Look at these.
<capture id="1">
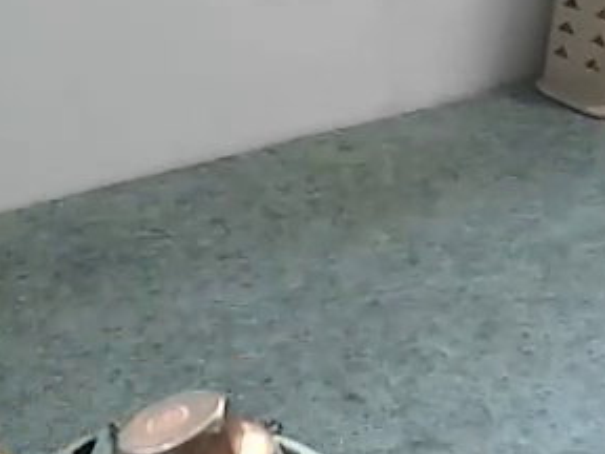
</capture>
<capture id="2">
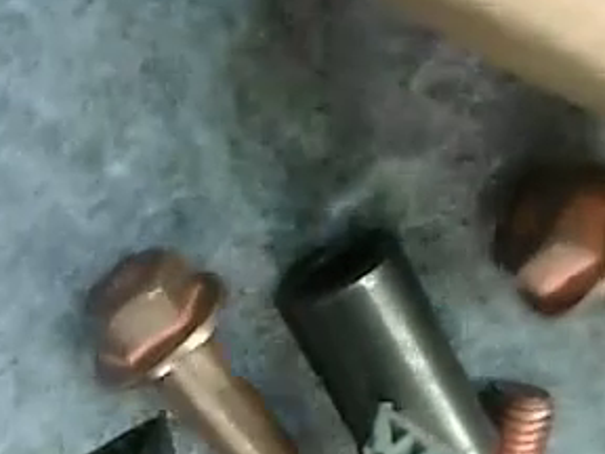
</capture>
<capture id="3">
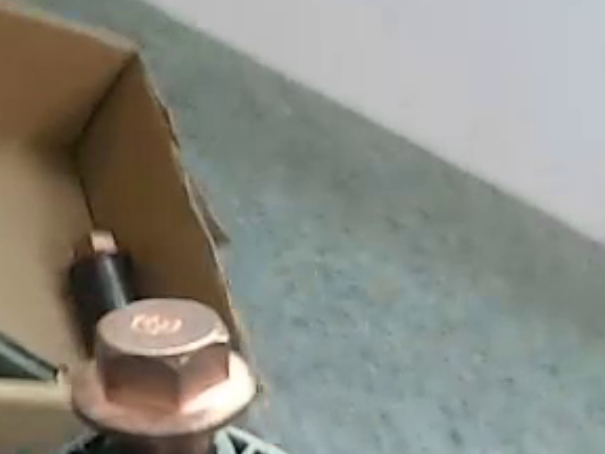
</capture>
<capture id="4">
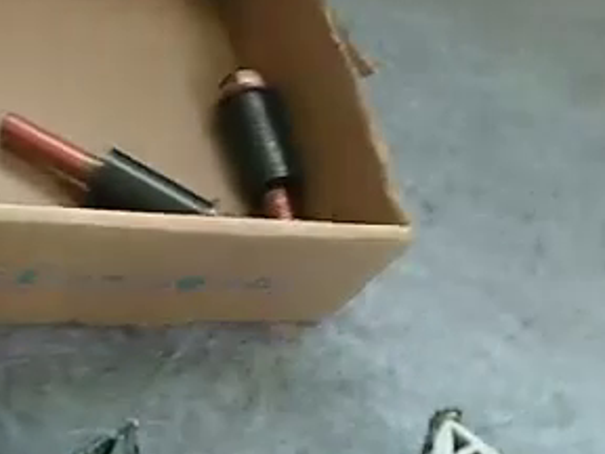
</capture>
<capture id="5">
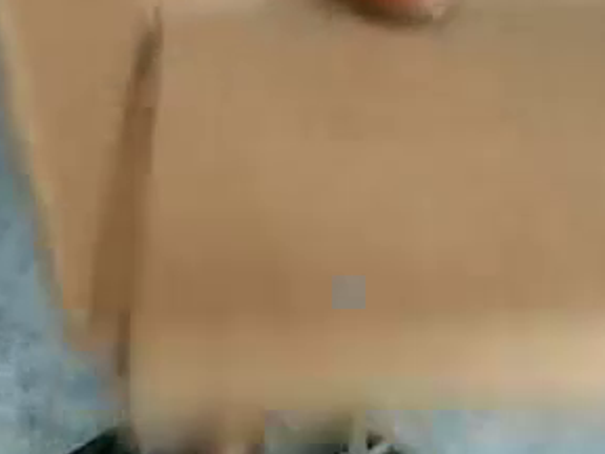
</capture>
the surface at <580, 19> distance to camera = 0.094 metres
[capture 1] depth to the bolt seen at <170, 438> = 0.119 metres
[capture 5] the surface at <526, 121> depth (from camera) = 0.075 metres
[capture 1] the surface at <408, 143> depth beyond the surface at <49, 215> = 0.101 metres
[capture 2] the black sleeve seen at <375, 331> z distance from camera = 0.122 metres
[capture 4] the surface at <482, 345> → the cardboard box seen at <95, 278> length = 0.154 metres
